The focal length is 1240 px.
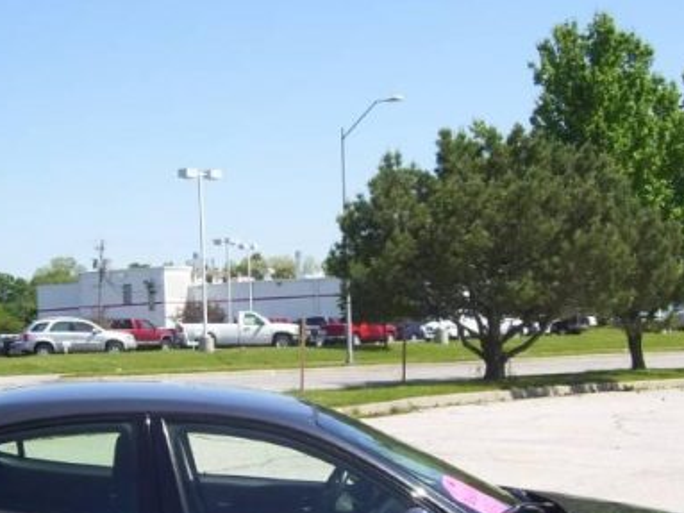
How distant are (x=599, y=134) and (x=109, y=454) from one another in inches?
1496

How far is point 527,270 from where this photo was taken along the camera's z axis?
27.3m

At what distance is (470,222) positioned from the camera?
26997mm

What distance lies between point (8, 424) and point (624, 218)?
85.1 ft

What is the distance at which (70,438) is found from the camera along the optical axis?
14.2ft

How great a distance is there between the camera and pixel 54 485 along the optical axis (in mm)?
4288

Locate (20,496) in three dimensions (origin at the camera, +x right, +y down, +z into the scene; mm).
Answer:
(-1127, 839, 4222)

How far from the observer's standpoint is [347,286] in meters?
29.5

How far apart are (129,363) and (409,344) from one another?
2417 cm

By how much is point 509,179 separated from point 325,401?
9.03 m

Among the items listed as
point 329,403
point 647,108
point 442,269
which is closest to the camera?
point 329,403

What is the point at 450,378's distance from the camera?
104 ft

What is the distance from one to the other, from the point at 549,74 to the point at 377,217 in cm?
1560

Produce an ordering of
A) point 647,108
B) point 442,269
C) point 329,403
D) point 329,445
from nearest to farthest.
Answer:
point 329,445
point 329,403
point 442,269
point 647,108

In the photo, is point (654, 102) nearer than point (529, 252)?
No

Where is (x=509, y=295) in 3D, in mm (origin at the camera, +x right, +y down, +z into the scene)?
(3544, 858, 26909)

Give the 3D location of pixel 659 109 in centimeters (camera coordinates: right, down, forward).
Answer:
(1043, -477, 4293)

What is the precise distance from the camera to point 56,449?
4.34m

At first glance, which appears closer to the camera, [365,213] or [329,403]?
[329,403]

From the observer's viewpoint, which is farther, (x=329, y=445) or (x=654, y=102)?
(x=654, y=102)

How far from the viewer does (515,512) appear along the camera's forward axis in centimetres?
465

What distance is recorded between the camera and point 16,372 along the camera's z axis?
3887 centimetres

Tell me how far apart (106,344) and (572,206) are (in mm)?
31245
